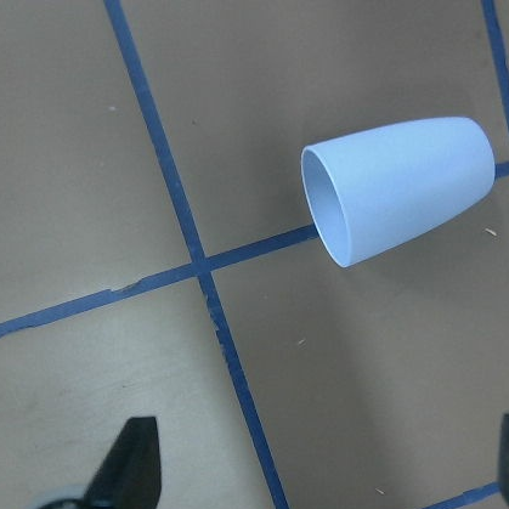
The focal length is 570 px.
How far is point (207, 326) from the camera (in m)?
0.401
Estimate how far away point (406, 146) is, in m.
0.333
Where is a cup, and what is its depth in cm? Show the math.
Position in the image: (382, 185)
Opposite edges: (310, 211), (494, 160)
Size in pixels = √((494 - 310)² + (211 - 160)²) = 191 px
Actual size ≈ 11.9 cm
Distance = focal length · actual size / size in pixels = 570 · 11.9 / 191 = 35.5 cm
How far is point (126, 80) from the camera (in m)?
0.367
